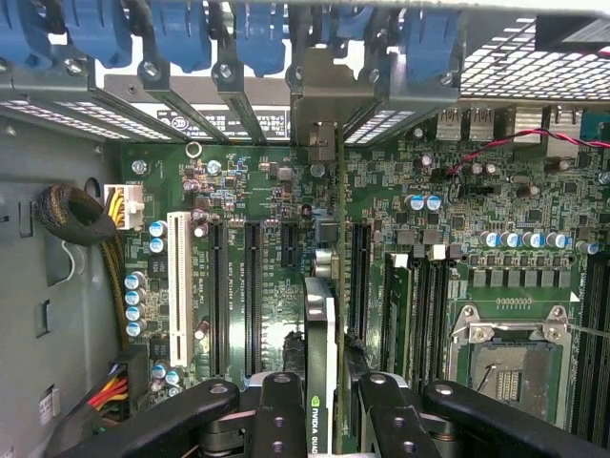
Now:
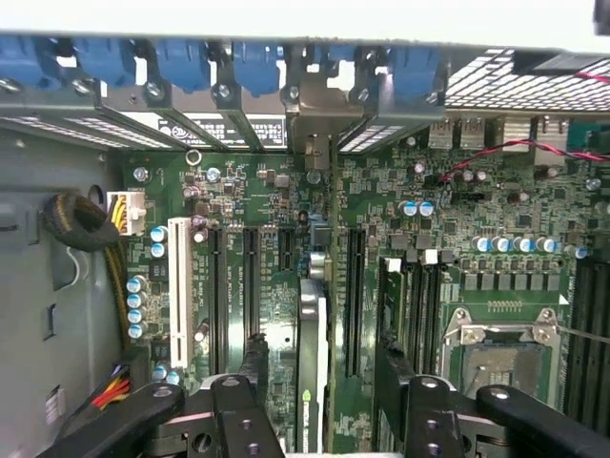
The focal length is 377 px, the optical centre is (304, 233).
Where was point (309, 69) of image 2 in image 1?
[316, 47]
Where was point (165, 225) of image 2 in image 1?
[164, 220]
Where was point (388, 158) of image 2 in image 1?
[394, 151]
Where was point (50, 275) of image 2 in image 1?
[44, 269]
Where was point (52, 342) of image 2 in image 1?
[46, 339]
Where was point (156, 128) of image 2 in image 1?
[155, 117]
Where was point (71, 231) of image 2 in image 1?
[66, 224]
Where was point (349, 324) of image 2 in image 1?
[354, 322]
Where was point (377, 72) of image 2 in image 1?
[389, 52]
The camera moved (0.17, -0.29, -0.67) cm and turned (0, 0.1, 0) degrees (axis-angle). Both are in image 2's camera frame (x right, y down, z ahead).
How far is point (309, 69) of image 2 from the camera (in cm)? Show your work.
In image 1: (316, 47)
Lens distortion: small
With the camera's turn undone = (316, 47) rotated by (0, -0.1, 0) degrees = (315, 47)
Shift in y = 47 − 69 = -22 px
Pixels from centre = 47 − 233 = -186 px
Depth = (focal length × move down − pixels from centre × move ahead) / shift = (377 × (-0.29) − (-186) × (-0.67)) / (-22) = (-109.33 − 124.62) / (-22) = -233.95 / (-22) = 10.6 cm
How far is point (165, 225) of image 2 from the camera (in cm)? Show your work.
In image 1: (164, 220)
Lens distortion: small
With the camera's turn undone = (164, 220) rotated by (0, -0.1, 0) degrees = (163, 220)
Shift in y = 220 − 225 = -5 px, too small to triangulate
Depth by eye ≈ 21.9 cm
